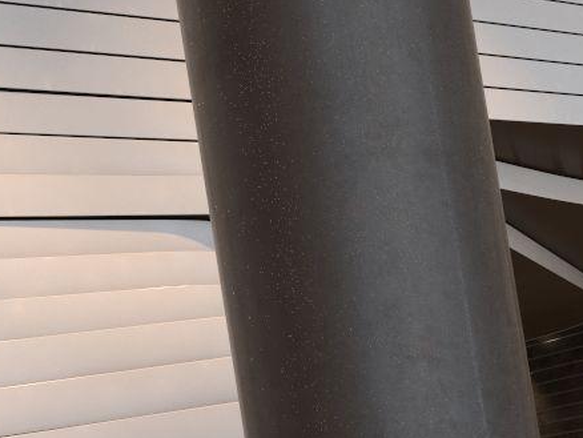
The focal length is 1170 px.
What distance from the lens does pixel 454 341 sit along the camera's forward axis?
135 centimetres

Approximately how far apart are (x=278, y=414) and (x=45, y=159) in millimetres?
3847

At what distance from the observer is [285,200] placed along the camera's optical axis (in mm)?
1393

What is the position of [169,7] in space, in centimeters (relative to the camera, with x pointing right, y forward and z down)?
(-53, 556, -91)

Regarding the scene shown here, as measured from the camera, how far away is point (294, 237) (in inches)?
54.4

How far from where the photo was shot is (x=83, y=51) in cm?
528

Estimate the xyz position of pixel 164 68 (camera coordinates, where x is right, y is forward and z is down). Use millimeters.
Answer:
(-547, 5462, -641)

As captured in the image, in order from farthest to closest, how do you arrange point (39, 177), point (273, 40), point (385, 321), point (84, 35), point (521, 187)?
point (521, 187)
point (84, 35)
point (39, 177)
point (273, 40)
point (385, 321)

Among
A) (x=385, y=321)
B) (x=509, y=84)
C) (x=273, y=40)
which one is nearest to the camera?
(x=385, y=321)

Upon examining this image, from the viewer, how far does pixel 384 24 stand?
142cm

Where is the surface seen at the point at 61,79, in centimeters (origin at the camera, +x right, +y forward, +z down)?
(-94, 520, -56)

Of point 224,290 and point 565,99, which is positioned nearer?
point 224,290

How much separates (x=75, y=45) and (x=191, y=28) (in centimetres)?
385

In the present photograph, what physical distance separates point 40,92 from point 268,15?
3.89 m

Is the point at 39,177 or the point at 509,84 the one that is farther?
the point at 509,84

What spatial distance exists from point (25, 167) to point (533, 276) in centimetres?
567

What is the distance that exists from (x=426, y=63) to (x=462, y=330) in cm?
32

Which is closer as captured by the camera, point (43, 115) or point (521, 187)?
point (43, 115)

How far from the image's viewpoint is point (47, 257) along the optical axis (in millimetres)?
4775

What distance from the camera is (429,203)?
1381mm

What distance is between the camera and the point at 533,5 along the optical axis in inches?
267

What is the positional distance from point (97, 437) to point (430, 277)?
2872mm

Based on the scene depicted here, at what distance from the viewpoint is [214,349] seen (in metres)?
4.48
